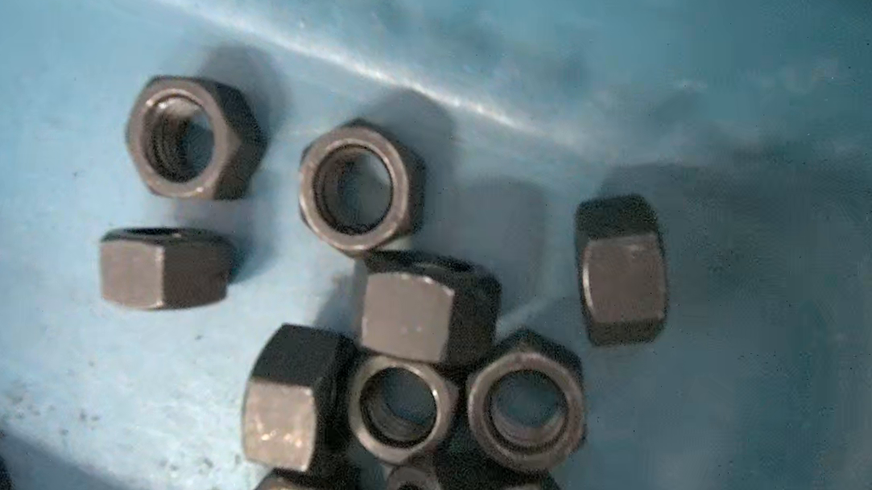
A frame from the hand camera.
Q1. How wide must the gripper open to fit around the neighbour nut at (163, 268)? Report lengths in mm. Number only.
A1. 13

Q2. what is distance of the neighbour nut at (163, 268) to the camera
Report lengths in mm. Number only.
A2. 93

